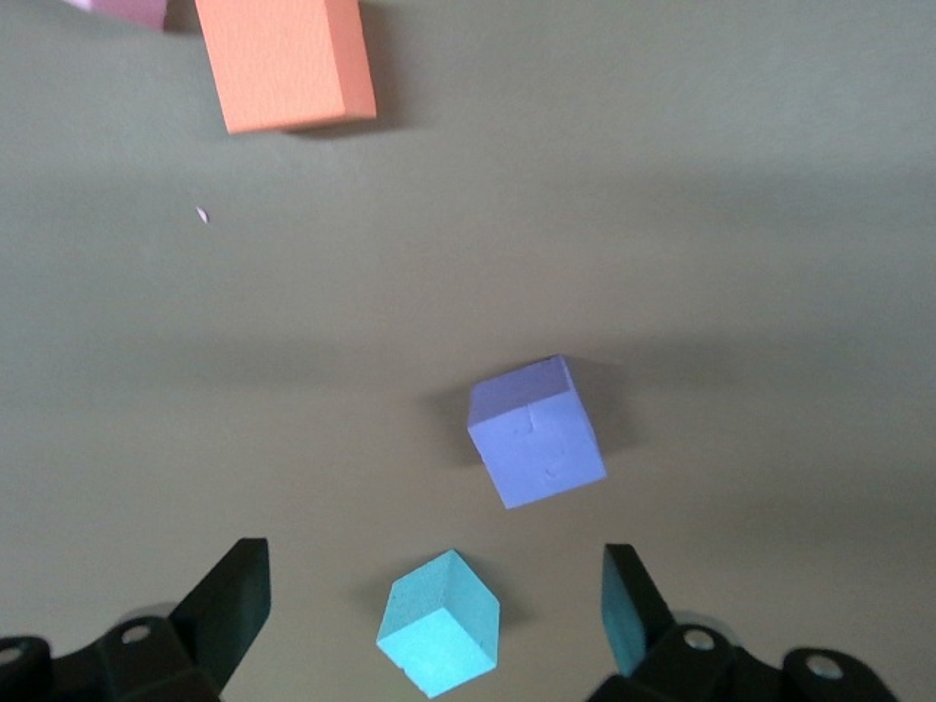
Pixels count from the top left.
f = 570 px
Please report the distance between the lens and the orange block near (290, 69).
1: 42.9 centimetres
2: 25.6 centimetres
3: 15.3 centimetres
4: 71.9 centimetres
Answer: 2
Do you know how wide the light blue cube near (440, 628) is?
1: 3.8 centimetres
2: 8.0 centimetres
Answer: 2
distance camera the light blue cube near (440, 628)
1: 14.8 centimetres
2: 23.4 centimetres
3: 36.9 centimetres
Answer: 3
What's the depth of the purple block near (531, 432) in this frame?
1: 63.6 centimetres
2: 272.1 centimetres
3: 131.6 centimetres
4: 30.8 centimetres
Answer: 4
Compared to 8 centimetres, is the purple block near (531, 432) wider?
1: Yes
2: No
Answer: 2
